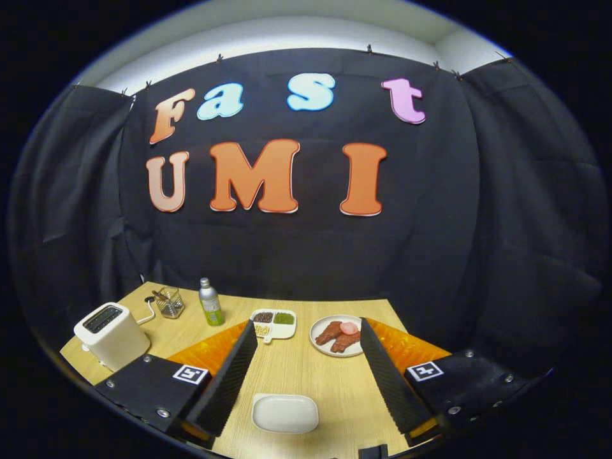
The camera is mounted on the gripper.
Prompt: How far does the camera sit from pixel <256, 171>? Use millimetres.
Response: Roughly 737 mm.

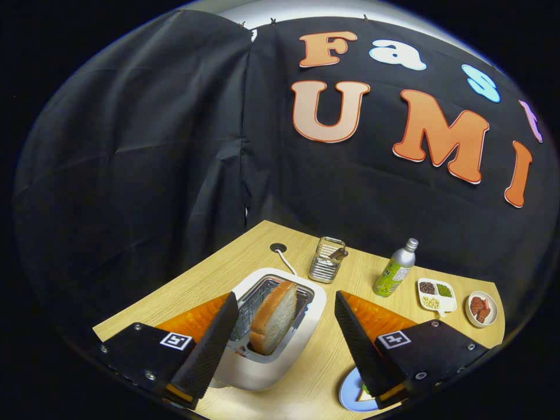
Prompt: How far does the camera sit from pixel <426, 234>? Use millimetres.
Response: Roughly 552 mm.

